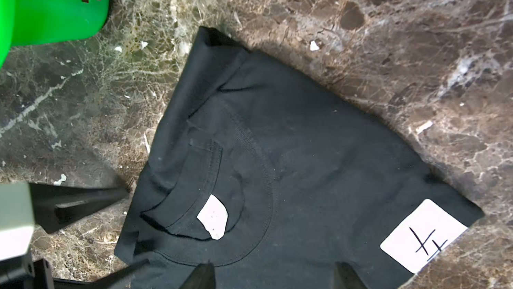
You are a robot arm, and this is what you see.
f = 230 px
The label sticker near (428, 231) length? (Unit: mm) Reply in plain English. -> Tip to tip, the label sticker near (428, 231) measures about 49 millimeters.
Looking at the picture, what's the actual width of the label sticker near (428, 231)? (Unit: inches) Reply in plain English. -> The label sticker near (428, 231) is roughly 1.3 inches across.
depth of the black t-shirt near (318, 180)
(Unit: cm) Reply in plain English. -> The distance from the camera to the black t-shirt near (318, 180) is 18.3 centimeters.
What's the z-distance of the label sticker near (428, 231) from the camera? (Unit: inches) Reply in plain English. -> The z-distance from the camera to the label sticker near (428, 231) is 6.5 inches.
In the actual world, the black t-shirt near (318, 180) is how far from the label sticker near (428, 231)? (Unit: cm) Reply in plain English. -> As the crow flies, the black t-shirt near (318, 180) to the label sticker near (428, 231) is 8.3 centimeters.
